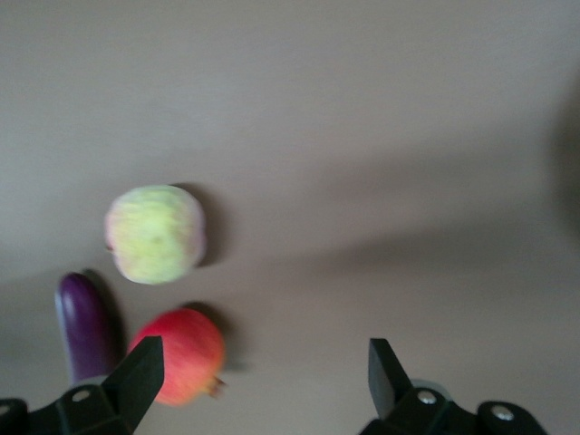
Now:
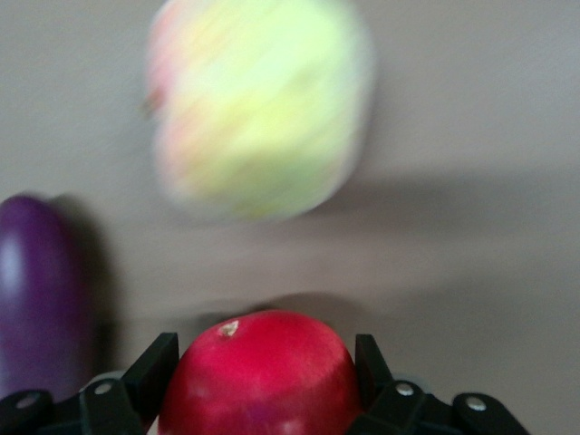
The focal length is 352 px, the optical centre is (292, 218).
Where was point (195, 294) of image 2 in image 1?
[157, 308]
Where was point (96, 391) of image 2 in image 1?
on the gripper
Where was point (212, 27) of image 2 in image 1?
[124, 225]
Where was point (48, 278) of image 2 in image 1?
[85, 310]
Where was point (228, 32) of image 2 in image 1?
[130, 226]
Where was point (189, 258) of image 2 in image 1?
[151, 291]
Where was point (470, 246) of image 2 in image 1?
[282, 271]
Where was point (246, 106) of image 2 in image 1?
[140, 249]
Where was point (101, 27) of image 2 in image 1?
[91, 188]
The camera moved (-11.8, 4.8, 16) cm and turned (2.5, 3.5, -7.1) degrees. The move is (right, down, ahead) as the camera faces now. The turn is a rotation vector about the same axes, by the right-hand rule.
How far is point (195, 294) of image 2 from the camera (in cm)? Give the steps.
Match in image 1: (157, 308)
Lens distortion: small
Without the rotation = (157, 308) rotated by (-2.5, -3.5, 7.1) degrees = (118, 308)
Shift in x = 118 - 195 = -77 px
Pixels from centre = 118 - 292 = -174 px
Depth = (focal length · move right - pixels from centre · move ahead) / shift = (352 · (-11.8) - (-174) · 16) / (-77) = (-4153.6 - (-2784)) / (-77) = -1369.6 / (-77) = 17.8 cm
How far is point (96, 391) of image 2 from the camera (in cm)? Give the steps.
Match in image 1: it moves with the camera, so can't triangulate
Estimated depth ≈ 10.7 cm
